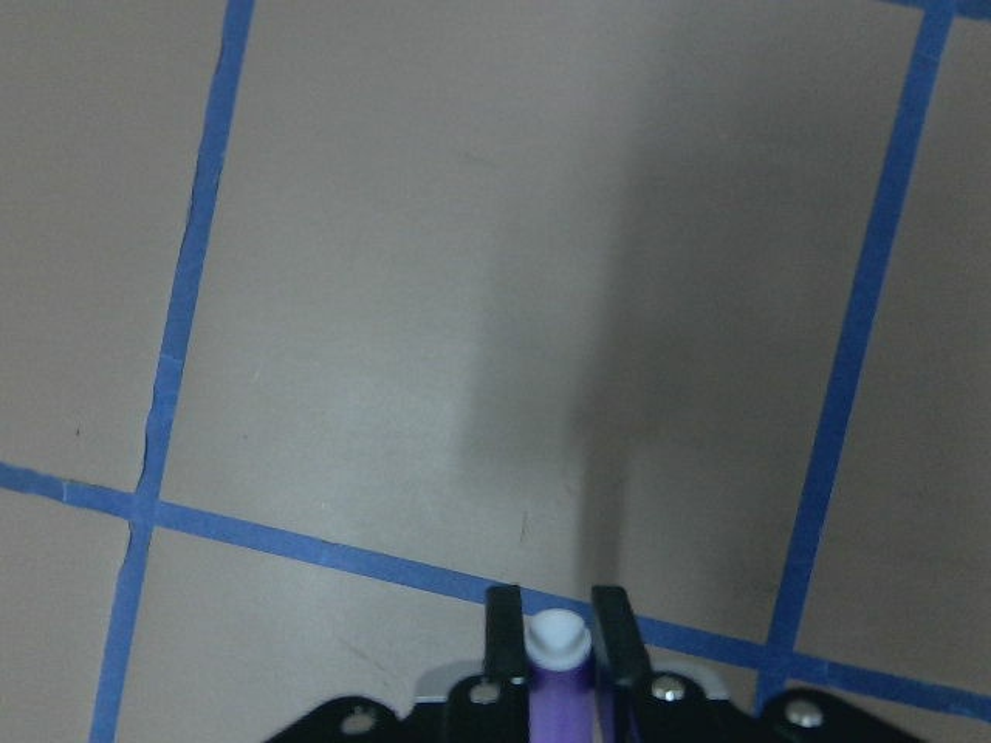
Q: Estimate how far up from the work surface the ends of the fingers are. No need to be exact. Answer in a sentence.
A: The drop is 10 centimeters.
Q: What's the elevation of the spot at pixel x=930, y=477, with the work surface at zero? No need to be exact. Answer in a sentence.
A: It's 0 centimeters up.
